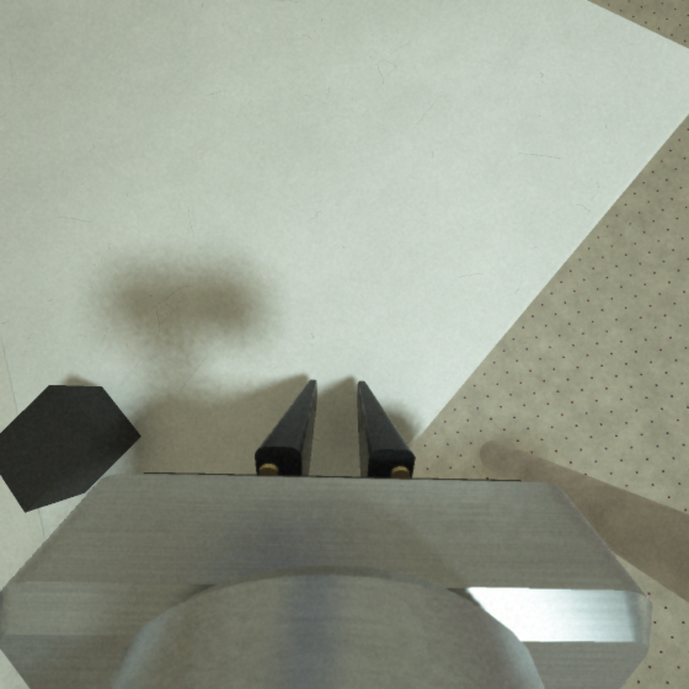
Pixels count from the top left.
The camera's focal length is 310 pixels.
Q: As seen in the photo, which lies farther from the camera: the spot at pixel (608,181) or the spot at pixel (461,405)?
A: the spot at pixel (461,405)
Q: Which lies at the greater depth: the block at (63,444) or the spot at pixel (12,230)?
A: the spot at pixel (12,230)
Q: I want the one farther from the camera, the spot at pixel (357,350) or the spot at pixel (67,0).
A: the spot at pixel (67,0)
Q: how far apart the block at (63,444) and the spot at pixel (409,134)
Measure in cm.
A: 22.5 centimeters
